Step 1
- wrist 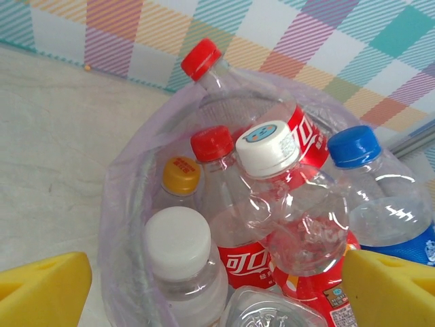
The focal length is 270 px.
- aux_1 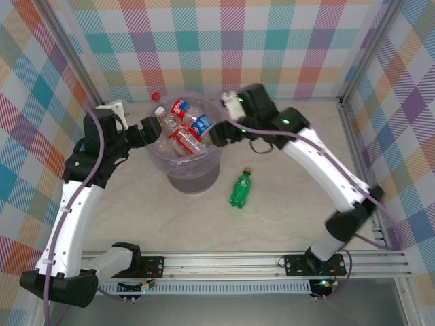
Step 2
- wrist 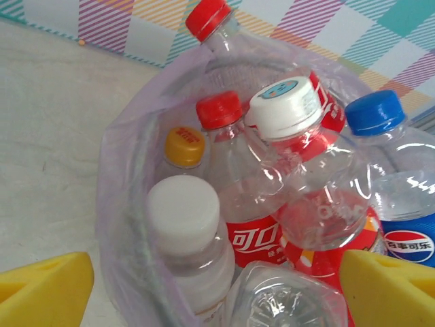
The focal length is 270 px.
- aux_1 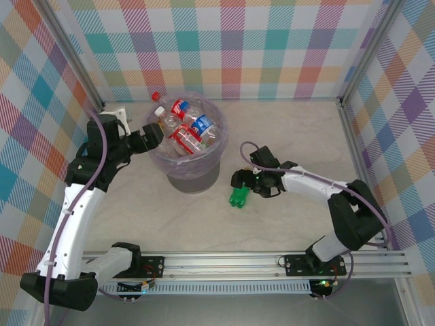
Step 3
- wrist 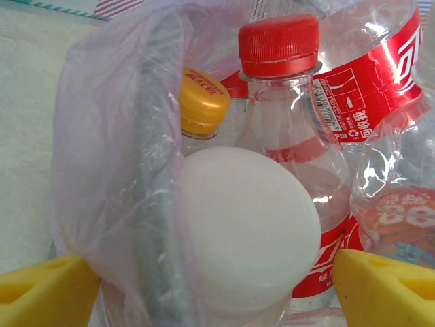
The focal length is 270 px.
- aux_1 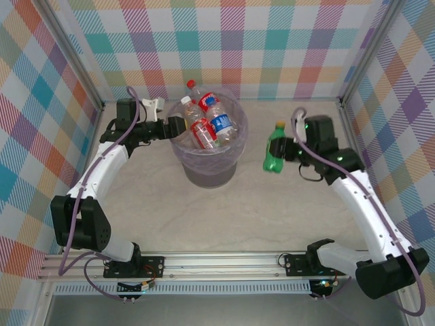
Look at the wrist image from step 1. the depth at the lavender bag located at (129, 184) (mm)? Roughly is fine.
159 mm.
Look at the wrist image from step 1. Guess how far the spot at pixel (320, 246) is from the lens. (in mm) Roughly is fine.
149 mm.
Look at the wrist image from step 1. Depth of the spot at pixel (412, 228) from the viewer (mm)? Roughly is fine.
171 mm.
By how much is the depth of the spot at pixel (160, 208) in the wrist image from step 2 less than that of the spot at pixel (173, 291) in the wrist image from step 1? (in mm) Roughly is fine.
21 mm.
